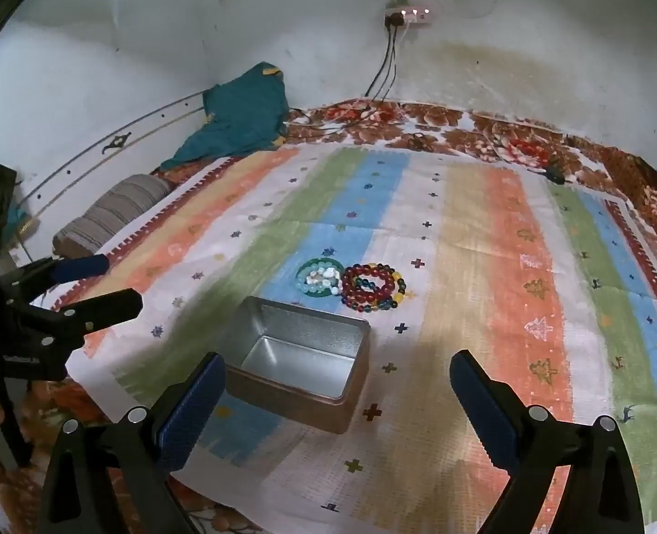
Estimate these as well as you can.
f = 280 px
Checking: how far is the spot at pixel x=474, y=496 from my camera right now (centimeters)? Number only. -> 16.3
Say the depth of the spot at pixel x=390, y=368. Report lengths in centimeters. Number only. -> 28.3
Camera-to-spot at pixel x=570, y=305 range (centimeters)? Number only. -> 29.9
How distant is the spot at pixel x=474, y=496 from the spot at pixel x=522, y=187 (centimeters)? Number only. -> 65.3
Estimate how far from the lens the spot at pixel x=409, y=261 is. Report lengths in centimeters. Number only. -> 40.2
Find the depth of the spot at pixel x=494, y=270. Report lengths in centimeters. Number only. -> 36.8
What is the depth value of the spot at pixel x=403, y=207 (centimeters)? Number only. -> 51.7
